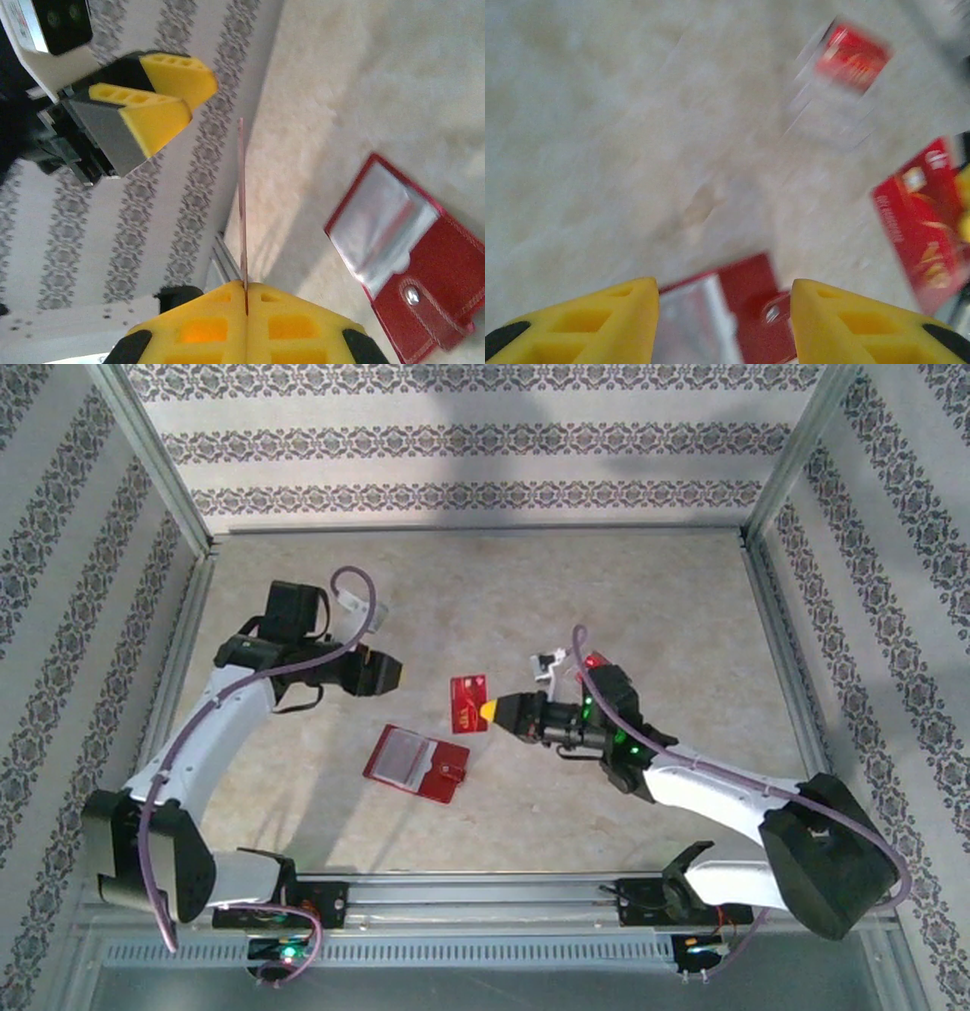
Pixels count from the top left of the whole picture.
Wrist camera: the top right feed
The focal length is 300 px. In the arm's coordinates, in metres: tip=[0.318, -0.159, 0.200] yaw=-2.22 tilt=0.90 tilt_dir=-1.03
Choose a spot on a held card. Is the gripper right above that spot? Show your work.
Held card: pixel (921, 227)
Where the gripper would land: (633, 294)
Error right in the picture ≈ 0.108 m
Error up in the picture ≈ 0.031 m
Picture right, in the arm's axes = (cos(yaw), sin(yaw)) = (cos(-2.22), sin(-2.22)) = (-0.605, -0.797)
Picture up, in the arm's axes = (-sin(yaw), cos(yaw)) = (0.797, -0.605)
Move = error right × picture right + error up × picture up = 0.108 × (-0.605, -0.797) + 0.031 × (0.797, -0.605) = (-0.041, -0.105) m
Goal = tip + move = (0.318, -0.159) + (-0.041, -0.105) = (0.277, -0.264) m
Distance to move = √((-0.041)² + (-0.105)²) = 0.113 m
Lined up (within 0.02 m)? 0.113 ≥ 0.02, so no
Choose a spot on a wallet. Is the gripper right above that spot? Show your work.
Wallet: pixel (746, 299)
Where the gripper would land: (633, 294)
Error right in the picture ≈ 0.104 m
Error up in the picture ≈ -0.004 m
Picture right, in the arm's axes = (cos(yaw), sin(yaw)) = (cos(-2.22), sin(-2.22)) = (-0.605, -0.797)
Picture up, in the arm's axes = (-sin(yaw), cos(yaw)) = (0.797, -0.605)
Move = error right × picture right + error up × picture up = 0.104 × (-0.605, -0.797) + (-0.004) × (0.797, -0.605) = (-0.066, -0.080) m
Goal = tip + move = (0.318, -0.159) + (-0.066, -0.080) = (0.252, -0.239) m
Distance to move = √((-0.066)² + (-0.080)²) = 0.104 m
Lined up (within 0.02 m)? 0.104 ≥ 0.02, so no
